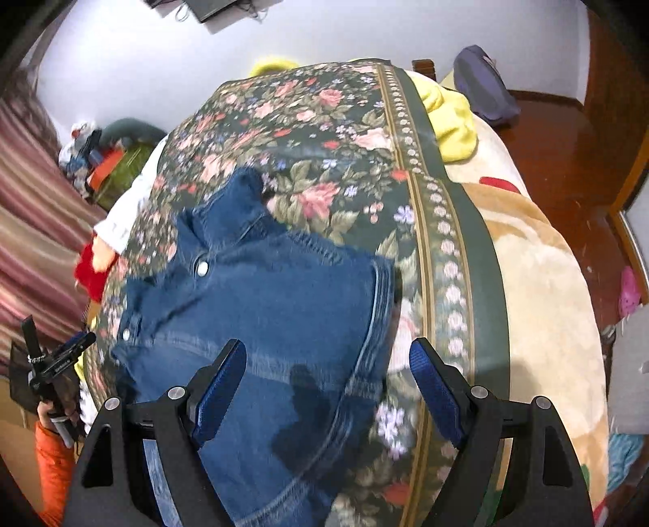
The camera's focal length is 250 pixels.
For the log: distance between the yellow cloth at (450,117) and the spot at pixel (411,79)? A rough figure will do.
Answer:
Best guess: 15 cm.
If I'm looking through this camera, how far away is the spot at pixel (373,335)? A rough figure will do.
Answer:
It's 17 cm away.
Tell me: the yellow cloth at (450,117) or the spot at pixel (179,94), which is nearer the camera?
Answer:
The yellow cloth at (450,117) is in front.
